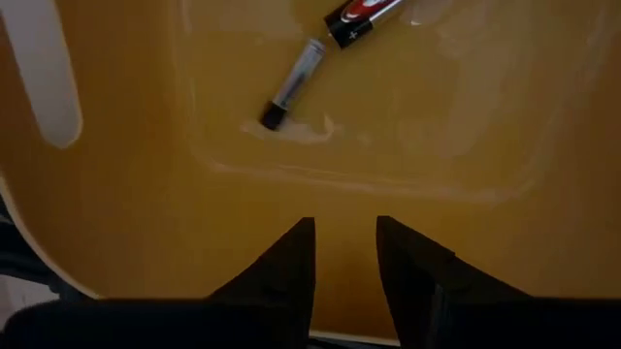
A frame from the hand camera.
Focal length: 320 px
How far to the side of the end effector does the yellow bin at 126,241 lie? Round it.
That's 8 cm to the left.
